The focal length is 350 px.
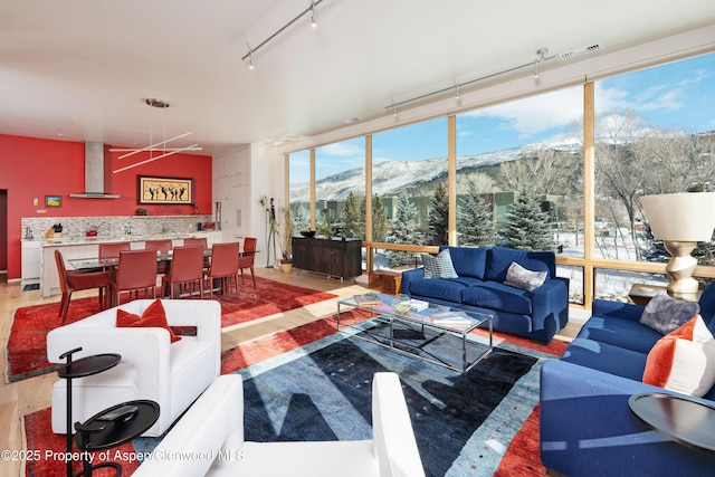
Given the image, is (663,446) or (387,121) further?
(387,121)

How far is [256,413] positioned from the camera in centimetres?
222

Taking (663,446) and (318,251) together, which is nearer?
(663,446)

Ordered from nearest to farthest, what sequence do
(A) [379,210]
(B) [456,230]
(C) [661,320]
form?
1. (C) [661,320]
2. (B) [456,230]
3. (A) [379,210]

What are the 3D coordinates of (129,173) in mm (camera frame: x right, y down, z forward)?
(-5399, -1531, 8188)

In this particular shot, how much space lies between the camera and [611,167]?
3.91 meters

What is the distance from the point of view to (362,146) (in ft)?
21.9

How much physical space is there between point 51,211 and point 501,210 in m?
8.80

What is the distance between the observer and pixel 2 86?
4402 mm

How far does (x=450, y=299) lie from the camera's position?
405 cm

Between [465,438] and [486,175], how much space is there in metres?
3.77

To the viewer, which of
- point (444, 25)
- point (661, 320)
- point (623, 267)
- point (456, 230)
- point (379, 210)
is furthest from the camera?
point (379, 210)

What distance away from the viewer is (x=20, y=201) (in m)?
6.94

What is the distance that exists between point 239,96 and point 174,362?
13.0 ft

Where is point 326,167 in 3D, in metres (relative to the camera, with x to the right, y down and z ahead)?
(-0.66, -1.53, 7.43)

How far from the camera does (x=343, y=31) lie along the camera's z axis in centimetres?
325

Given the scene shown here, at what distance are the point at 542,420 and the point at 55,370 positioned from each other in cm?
364

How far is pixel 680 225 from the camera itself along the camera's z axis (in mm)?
2527

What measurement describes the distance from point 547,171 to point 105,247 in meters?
6.34

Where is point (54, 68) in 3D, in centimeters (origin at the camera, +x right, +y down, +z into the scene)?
(-341, -191, 390)

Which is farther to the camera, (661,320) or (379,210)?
(379,210)

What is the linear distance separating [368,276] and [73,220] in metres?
6.56

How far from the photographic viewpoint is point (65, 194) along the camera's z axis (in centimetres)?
743
